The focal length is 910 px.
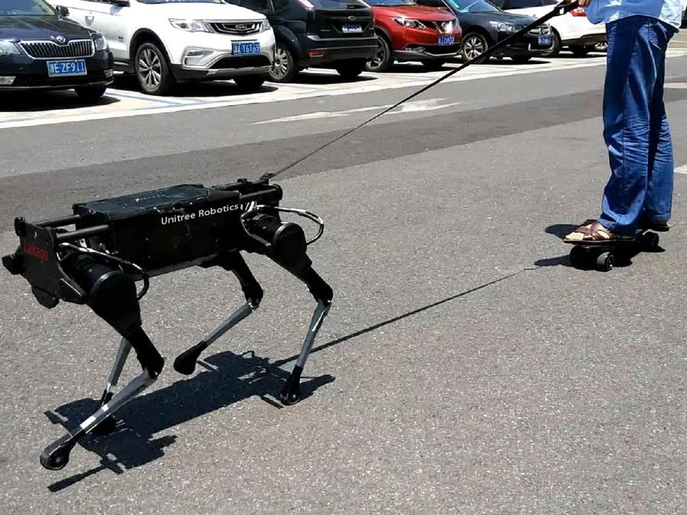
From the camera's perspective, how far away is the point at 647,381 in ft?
11.2

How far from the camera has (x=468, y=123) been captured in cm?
1020

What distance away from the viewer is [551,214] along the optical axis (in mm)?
6055

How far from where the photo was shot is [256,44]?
42.8 feet

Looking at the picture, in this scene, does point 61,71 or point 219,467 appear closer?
point 219,467

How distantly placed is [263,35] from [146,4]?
1.71 meters

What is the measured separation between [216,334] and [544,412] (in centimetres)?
122

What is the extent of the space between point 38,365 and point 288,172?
416 cm

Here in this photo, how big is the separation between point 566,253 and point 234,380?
7.99ft

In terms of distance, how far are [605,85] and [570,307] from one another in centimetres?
132

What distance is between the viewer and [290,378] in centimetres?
323

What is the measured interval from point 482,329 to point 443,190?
2.95 m

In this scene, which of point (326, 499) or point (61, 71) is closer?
point (326, 499)

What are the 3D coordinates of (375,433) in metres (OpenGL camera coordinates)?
(0.11, -0.59, -3.01)

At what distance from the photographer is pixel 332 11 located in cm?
1465

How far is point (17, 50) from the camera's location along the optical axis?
10734 mm

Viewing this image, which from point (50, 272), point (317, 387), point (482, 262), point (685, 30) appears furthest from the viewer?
point (685, 30)

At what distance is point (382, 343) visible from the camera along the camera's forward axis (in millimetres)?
3789

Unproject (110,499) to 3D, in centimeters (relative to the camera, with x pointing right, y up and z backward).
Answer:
(-68, -70, -263)

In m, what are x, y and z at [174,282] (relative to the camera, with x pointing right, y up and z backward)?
(-0.86, -0.13, -4.61)

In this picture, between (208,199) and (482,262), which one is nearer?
(208,199)

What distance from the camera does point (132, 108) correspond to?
11.6 metres

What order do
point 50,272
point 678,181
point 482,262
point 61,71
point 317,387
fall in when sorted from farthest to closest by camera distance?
point 61,71, point 678,181, point 482,262, point 317,387, point 50,272
